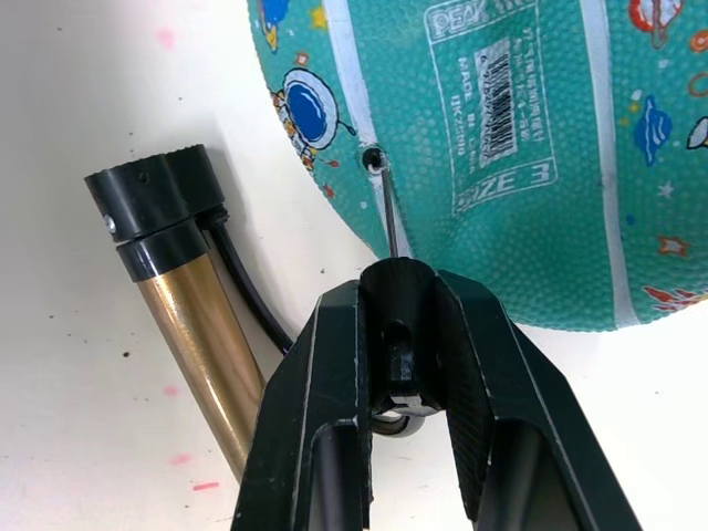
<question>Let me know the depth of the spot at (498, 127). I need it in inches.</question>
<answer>Approximately 4.3 inches.</answer>
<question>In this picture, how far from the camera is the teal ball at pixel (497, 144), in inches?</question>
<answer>Approximately 4.4 inches.</answer>
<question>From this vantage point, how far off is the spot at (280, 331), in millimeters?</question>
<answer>Approximately 168 millimeters.</answer>
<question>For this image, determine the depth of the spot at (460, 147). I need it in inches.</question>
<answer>Approximately 4.3 inches.</answer>
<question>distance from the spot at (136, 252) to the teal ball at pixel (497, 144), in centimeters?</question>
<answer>Approximately 11.2 centimeters.</answer>
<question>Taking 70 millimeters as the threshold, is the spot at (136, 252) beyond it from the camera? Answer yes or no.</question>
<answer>Yes.</answer>
